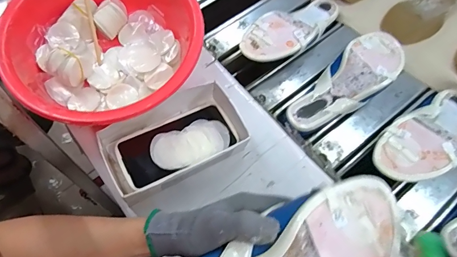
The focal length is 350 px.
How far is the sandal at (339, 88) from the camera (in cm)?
55.9
